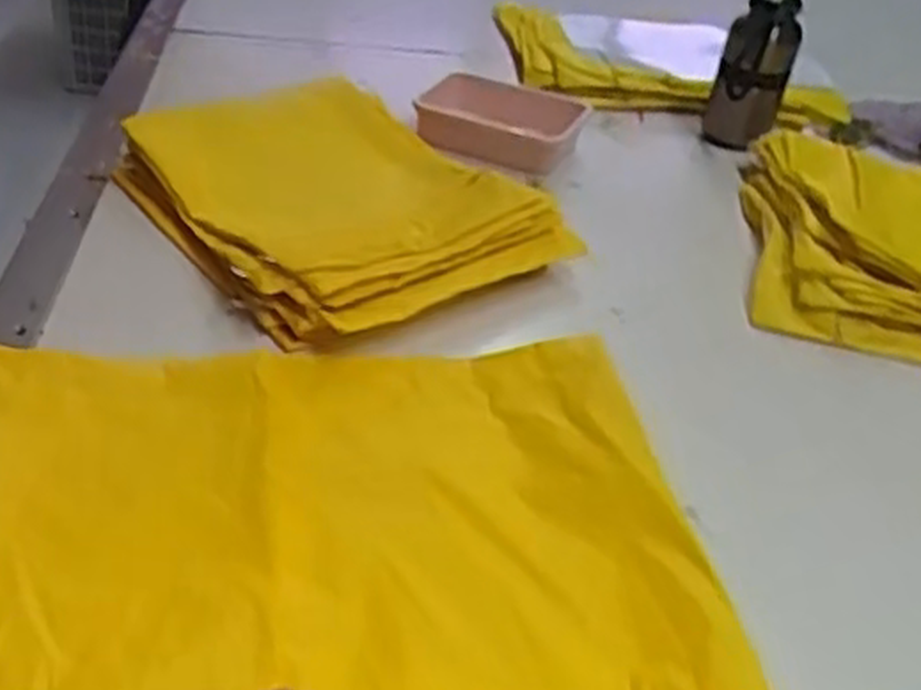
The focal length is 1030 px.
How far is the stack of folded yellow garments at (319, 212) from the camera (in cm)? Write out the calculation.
Endpoints: (124, 123), (583, 250)
True size ≈ 44.4 cm
Size in the image = √((583 - 124)² + (250 - 123)²) = 476 px
Distance from the camera = focal length × true size / size in the image = 1030 × 44.4 / 476 = 96.1 cm
